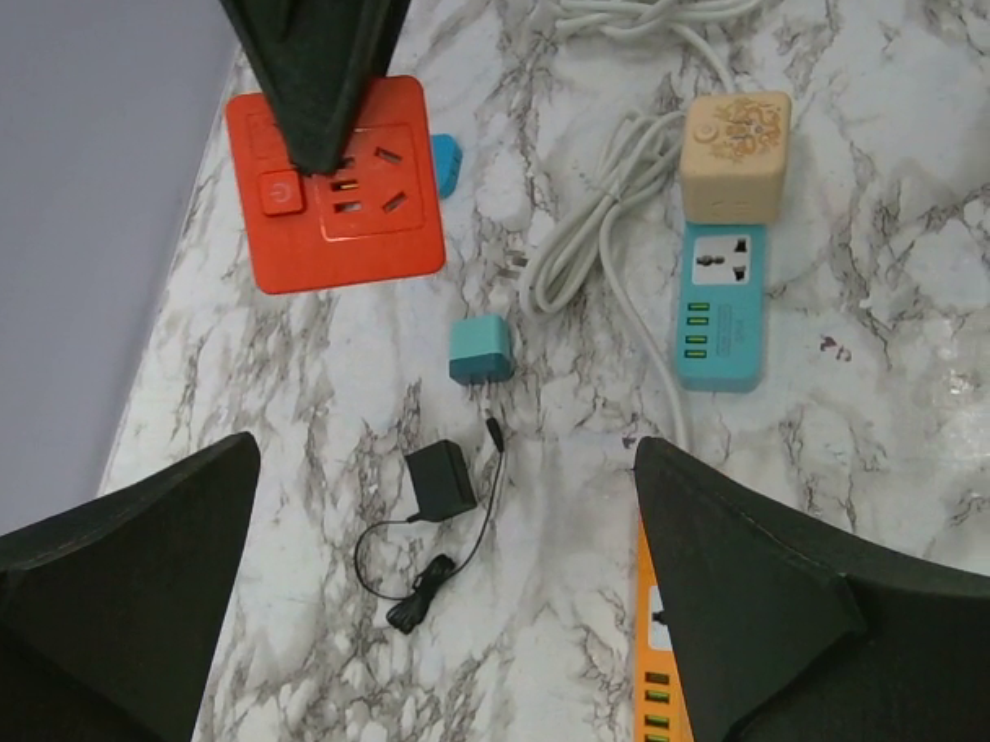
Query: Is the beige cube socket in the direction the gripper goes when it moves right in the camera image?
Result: Yes
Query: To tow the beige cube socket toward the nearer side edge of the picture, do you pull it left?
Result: No
